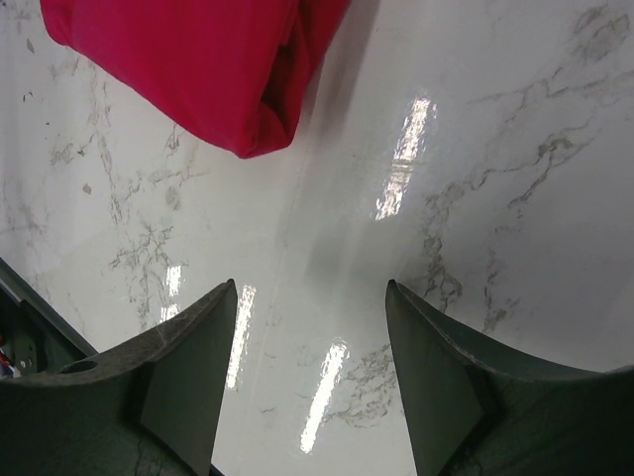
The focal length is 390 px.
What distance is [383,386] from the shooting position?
0.545ft

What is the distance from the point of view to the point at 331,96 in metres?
0.148

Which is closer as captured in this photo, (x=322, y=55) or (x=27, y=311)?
(x=322, y=55)

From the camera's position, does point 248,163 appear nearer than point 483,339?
No

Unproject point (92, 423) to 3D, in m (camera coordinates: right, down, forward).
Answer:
(-0.032, 0.026, 0.054)

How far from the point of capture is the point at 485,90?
0.390 feet

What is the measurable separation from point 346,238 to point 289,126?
50 mm

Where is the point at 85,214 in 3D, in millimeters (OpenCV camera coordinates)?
(-164, -17, 274)

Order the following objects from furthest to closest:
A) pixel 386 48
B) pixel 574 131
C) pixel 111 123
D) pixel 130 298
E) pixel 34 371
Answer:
1. pixel 34 371
2. pixel 130 298
3. pixel 111 123
4. pixel 386 48
5. pixel 574 131

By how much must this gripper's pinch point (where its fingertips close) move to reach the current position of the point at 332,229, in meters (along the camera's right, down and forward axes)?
(0.009, -0.025, 0.013)

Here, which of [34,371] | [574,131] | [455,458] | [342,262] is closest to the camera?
[455,458]

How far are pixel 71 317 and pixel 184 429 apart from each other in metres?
0.299

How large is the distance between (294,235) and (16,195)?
0.985 ft

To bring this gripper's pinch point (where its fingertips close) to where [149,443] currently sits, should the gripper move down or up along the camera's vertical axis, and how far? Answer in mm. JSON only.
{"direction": "down", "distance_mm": 18}

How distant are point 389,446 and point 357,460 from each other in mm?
23

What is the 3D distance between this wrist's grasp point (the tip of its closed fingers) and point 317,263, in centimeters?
2.3

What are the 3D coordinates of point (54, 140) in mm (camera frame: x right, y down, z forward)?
(-186, -71, 274)

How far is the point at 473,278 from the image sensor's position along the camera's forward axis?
0.134 metres

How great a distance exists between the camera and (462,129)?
125mm

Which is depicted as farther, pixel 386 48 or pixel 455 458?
pixel 386 48

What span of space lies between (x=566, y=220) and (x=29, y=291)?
1.446ft

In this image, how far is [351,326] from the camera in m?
0.168

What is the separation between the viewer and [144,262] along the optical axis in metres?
0.246

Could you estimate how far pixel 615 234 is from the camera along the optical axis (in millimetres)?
109

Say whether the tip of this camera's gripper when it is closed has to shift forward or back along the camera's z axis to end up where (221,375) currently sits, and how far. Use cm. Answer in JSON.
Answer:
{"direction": "back", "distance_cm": 2.3}

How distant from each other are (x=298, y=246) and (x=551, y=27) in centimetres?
11.7

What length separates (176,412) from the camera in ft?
0.280
